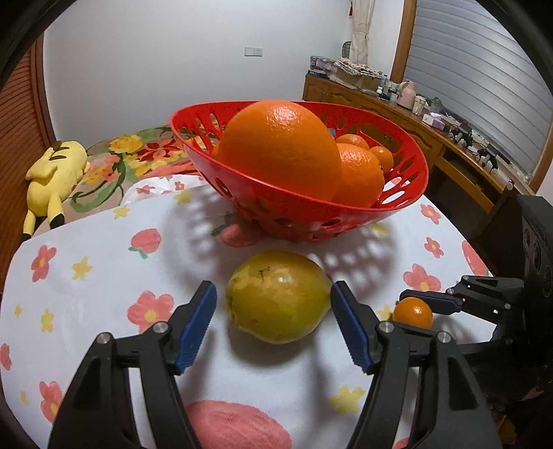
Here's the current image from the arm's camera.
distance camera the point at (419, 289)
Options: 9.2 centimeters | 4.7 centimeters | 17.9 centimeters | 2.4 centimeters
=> 17.9 centimeters
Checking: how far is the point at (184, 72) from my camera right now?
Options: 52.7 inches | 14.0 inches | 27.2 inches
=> 52.7 inches
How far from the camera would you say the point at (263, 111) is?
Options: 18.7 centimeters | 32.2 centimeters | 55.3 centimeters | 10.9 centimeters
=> 10.9 centimeters
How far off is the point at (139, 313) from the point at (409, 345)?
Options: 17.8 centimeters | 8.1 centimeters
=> 17.8 centimeters
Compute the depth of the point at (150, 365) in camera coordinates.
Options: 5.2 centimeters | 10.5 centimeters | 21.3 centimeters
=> 5.2 centimeters
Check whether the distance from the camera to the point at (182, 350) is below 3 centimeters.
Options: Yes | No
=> No
